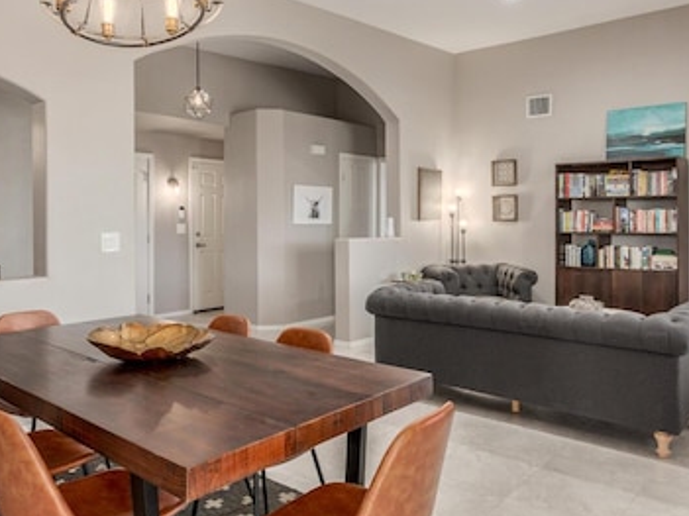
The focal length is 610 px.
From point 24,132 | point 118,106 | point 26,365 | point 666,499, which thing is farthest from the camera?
point 24,132

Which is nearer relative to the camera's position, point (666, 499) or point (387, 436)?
point (666, 499)

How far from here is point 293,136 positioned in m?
7.17

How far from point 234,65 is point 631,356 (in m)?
5.63

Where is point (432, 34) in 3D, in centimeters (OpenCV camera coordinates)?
(95, -242, 648)

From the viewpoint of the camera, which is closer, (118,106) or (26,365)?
(26,365)

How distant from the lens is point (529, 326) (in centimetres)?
368

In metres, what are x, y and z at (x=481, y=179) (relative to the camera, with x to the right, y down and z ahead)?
(1.62, -0.94, 7.17)

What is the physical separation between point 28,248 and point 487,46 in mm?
5276

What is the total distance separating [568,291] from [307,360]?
461 centimetres

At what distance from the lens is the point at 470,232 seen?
287 inches

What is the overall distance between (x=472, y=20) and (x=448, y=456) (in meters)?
4.36

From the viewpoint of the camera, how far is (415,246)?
6853 millimetres

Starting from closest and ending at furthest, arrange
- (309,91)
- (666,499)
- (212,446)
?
(212,446), (666,499), (309,91)

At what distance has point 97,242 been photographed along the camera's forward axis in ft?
13.4

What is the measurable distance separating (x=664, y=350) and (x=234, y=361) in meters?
2.26

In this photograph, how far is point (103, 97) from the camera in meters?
4.05

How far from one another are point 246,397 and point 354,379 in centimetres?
37

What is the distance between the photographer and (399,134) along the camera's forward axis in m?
6.56

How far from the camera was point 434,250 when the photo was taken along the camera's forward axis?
7.17 m

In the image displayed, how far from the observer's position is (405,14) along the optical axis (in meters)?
5.79

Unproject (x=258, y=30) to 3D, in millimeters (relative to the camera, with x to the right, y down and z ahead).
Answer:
(-717, -1901, 5011)

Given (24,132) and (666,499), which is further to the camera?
(24,132)
